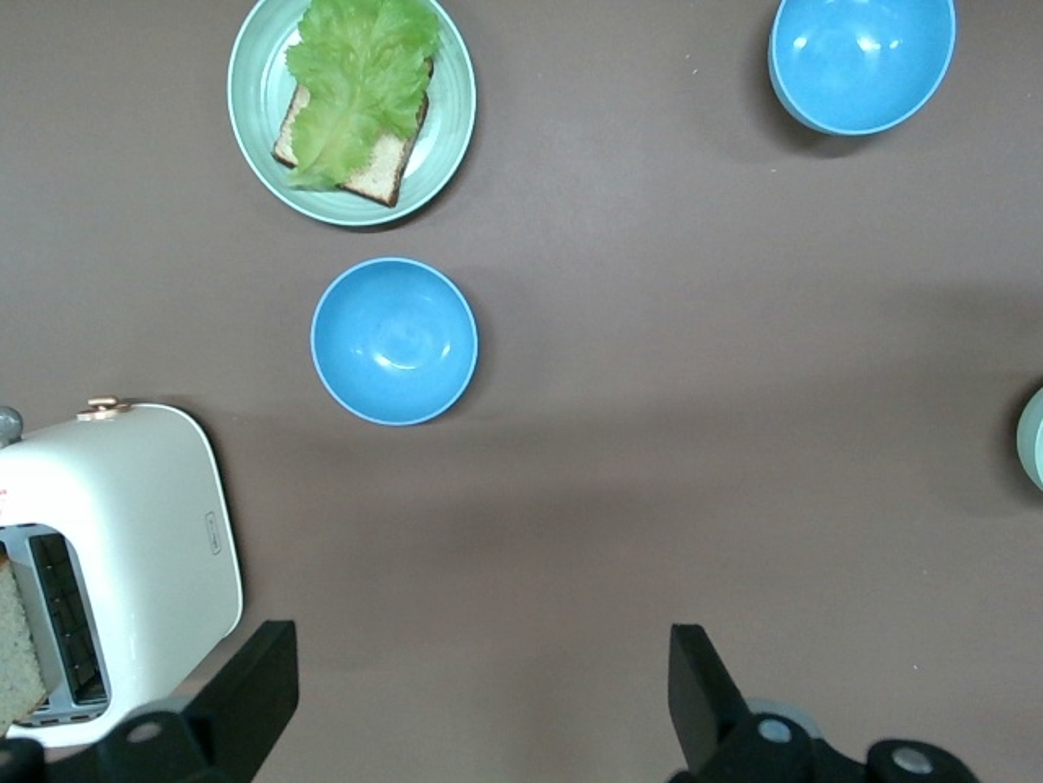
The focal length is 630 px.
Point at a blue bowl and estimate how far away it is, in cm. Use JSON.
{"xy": [393, 325], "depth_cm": 54.8}
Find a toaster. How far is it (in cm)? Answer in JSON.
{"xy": [118, 542], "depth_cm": 43.4}
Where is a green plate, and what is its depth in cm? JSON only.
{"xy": [263, 85], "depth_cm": 51.6}
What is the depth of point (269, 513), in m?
0.59
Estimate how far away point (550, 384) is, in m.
0.57
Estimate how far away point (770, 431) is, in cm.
57.0
